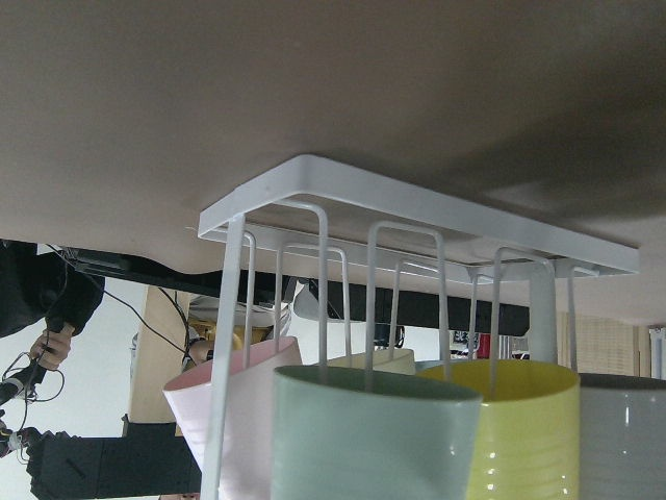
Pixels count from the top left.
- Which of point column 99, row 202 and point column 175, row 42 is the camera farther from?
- It would be point column 99, row 202.
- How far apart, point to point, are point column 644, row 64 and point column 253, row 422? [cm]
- They're about 20.7 cm apart.
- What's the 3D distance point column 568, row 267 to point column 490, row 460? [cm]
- It's about 17.2 cm.
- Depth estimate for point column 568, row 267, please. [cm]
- I'd estimate 31.7 cm.
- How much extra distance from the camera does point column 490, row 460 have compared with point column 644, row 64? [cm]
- That's about 8.8 cm.
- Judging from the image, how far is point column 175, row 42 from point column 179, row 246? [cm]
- It's about 31.6 cm.
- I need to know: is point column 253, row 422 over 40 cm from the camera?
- nope
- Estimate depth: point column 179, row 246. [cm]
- Roughly 40.8 cm from the viewpoint.
